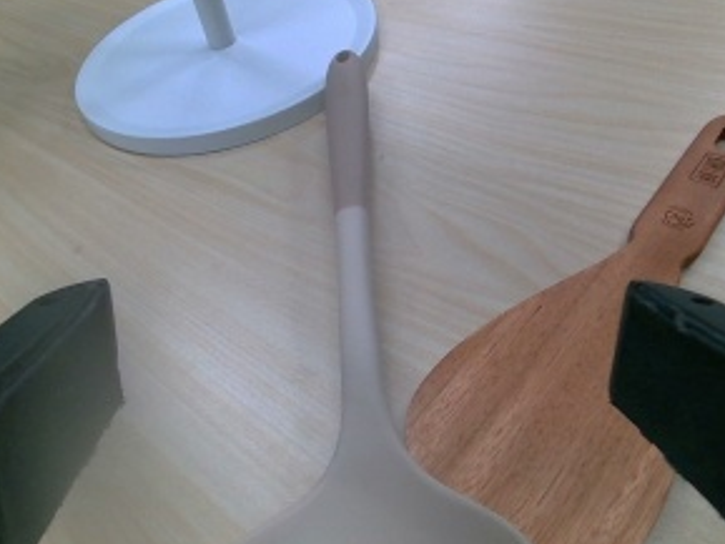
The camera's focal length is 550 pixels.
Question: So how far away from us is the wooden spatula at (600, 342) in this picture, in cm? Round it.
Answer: 20

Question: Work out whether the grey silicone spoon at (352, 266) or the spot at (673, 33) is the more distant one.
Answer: spot at (673, 33)

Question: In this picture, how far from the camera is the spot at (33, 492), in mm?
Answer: 61

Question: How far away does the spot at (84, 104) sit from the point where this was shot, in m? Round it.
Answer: 0.33

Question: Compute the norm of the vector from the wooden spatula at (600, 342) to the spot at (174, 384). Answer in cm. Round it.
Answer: 16

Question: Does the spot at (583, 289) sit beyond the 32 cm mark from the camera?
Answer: no

